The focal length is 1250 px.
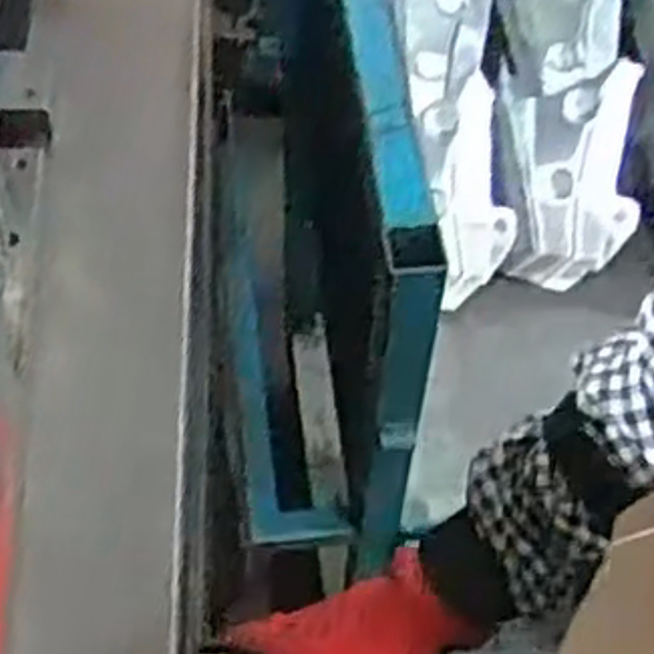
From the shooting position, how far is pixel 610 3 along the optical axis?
53.95 inches

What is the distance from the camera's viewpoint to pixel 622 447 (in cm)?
49.3

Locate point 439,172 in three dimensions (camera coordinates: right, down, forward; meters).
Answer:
(0.110, -0.150, 1.233)

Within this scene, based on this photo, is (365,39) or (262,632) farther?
(365,39)

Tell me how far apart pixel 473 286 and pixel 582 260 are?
109mm

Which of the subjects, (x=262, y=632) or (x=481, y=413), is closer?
(x=262, y=632)

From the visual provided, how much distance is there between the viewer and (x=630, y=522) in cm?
33.3

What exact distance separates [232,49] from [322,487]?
2.602 feet

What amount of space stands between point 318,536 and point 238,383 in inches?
6.56

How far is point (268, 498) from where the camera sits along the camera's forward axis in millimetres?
1100

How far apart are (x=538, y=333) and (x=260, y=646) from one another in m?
0.677

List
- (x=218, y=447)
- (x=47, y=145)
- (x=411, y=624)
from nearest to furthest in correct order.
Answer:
1. (x=411, y=624)
2. (x=47, y=145)
3. (x=218, y=447)

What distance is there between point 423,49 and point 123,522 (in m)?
0.848

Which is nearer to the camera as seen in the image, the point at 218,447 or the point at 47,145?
the point at 47,145

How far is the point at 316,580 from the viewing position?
3.649 feet

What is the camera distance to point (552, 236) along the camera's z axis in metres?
1.243

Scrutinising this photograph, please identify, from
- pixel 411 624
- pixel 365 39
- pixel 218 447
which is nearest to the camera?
pixel 411 624

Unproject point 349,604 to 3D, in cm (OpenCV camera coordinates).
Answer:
(1.1, 13.4, 59.7)

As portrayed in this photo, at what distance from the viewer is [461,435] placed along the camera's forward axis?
1175mm

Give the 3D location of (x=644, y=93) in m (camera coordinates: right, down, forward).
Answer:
(0.324, -0.237, 1.301)

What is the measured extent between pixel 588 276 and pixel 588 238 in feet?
0.124

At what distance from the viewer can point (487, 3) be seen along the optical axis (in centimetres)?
139.2

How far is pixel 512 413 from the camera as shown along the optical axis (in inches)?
46.98
